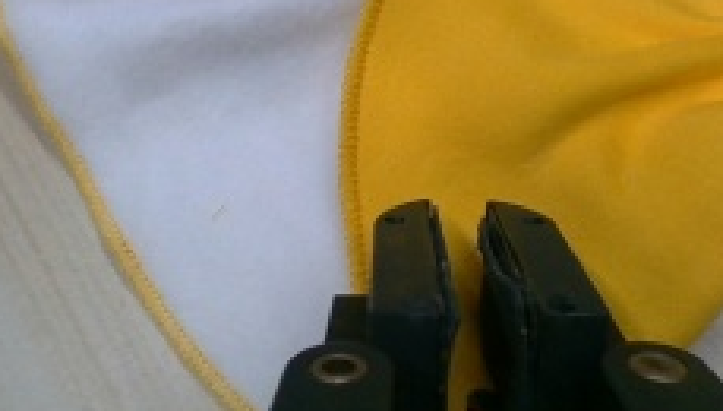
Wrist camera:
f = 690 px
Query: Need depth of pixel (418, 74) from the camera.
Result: Approximately 12.7 centimetres.
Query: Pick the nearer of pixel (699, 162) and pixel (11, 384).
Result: Pixel (699, 162).
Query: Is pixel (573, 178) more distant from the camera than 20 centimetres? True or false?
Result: False.
